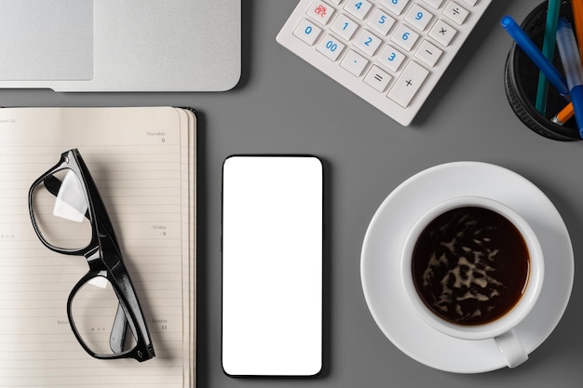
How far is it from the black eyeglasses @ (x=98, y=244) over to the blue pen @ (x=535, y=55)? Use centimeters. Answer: 31 centimeters
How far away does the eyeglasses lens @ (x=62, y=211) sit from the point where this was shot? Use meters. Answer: 0.62 meters
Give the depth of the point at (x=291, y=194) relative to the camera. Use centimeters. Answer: 61 centimeters
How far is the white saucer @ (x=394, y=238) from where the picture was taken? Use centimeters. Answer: 59 centimeters
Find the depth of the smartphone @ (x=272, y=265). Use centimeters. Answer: 61 centimeters
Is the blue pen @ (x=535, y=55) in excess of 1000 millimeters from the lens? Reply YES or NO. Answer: NO
